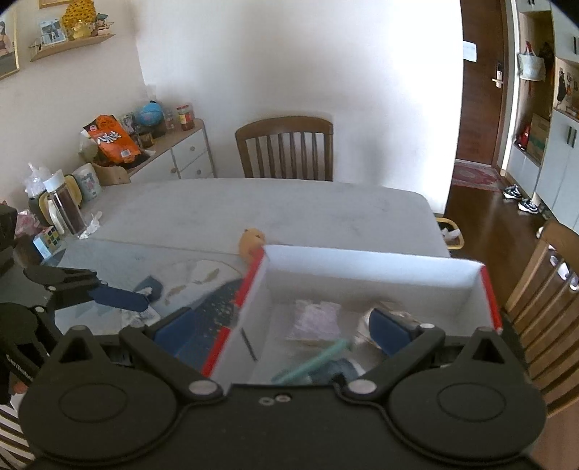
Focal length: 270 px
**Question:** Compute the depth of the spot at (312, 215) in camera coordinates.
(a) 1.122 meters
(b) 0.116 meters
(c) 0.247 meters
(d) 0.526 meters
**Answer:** (d)

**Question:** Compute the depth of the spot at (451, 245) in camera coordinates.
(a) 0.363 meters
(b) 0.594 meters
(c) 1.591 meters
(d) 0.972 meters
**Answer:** (d)

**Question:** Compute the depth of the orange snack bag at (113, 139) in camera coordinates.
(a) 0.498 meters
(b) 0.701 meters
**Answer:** (b)

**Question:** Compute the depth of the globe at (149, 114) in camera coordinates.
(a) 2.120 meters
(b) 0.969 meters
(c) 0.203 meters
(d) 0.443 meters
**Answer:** (b)

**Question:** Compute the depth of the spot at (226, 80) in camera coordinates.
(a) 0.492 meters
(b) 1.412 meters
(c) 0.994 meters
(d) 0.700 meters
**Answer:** (c)

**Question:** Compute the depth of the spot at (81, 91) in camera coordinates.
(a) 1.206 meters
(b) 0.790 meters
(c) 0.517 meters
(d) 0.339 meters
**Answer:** (b)

